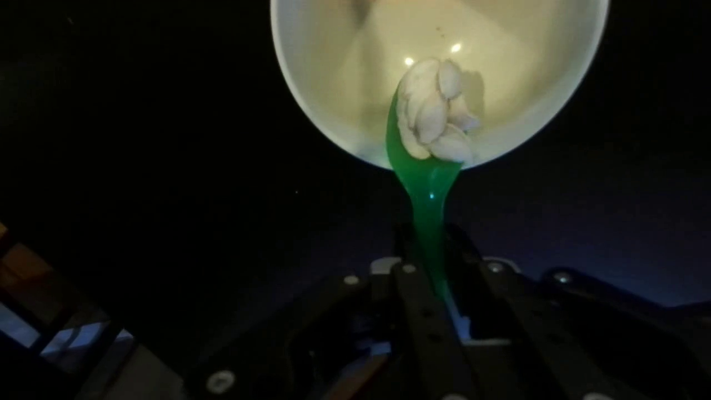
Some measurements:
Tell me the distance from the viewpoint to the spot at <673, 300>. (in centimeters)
28.9 cm

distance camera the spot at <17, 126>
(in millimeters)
269 mm

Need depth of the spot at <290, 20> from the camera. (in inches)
6.1 in

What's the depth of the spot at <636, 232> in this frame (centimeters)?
26.1 cm

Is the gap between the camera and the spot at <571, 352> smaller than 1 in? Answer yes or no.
no

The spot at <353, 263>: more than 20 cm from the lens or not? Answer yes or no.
yes

